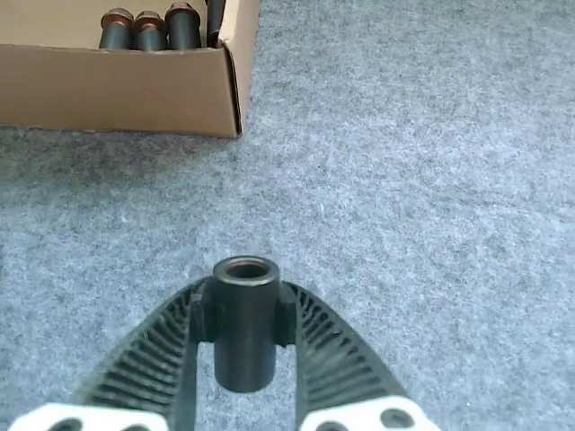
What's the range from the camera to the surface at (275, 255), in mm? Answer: The surface at (275, 255) sits about 195mm away.
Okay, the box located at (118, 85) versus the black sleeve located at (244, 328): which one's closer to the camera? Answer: It's the black sleeve.
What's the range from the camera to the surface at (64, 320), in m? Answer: Somewhere near 0.19m.
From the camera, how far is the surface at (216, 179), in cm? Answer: That's 21cm.
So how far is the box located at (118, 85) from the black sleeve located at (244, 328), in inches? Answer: Estimated: 5in.
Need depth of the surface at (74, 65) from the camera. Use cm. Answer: Looks like 16cm.
